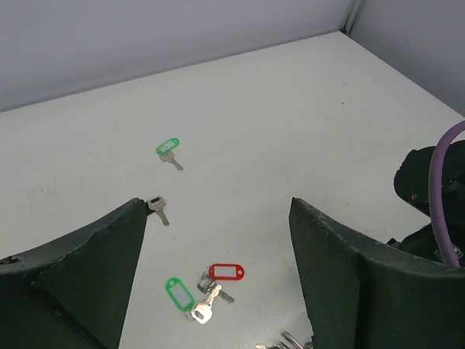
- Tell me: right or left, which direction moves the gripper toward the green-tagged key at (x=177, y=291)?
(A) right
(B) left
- B
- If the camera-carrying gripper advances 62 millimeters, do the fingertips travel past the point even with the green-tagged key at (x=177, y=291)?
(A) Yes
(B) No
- A
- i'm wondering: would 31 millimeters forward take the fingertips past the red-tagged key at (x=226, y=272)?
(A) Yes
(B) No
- B
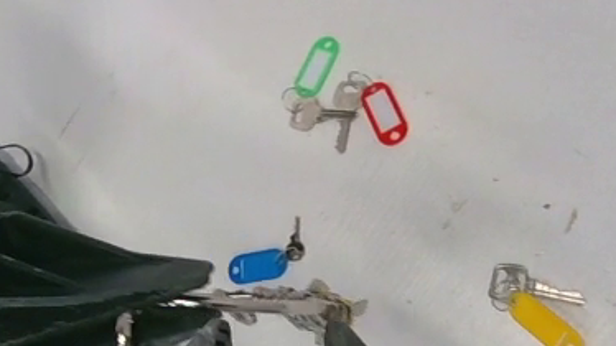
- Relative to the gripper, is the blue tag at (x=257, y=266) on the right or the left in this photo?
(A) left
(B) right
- A
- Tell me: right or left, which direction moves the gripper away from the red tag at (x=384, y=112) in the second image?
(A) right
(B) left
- B
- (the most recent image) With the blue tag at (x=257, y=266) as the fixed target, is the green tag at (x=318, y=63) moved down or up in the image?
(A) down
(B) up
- A
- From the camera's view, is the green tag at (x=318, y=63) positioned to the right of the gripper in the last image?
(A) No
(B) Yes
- B
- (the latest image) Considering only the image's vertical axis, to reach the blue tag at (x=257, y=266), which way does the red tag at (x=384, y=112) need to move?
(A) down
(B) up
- A
